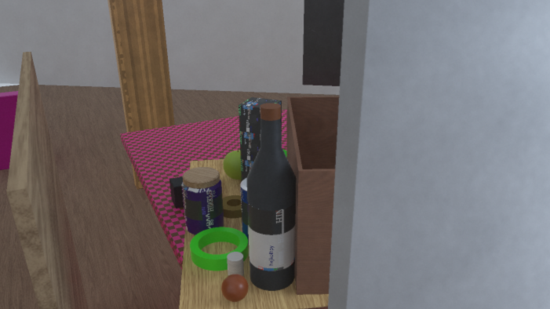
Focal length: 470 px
How far apart are point (285,274) and the cylinder at (235,263) in real space, point to point? Report lengths in mm.
Answer: 86
Camera distance of the ball at (234,288)? Report lengths in mm.
Answer: 707
Depth of the jar at (202,199) minus depth of point (285,274)? Report lengths in mm.
Answer: 118
Estimate how far the jar at (202,199) lies from point (425,88) in the physical scene. Report lengths in mm.
Answer: 671
Kindly provide the distance between point (227,206) and the ball at (234,288). Report lengths in mm.
Answer: 285
So how far away from us is the cylinder at (235,263) in this picture? Report lengths in mm.
Answer: 769
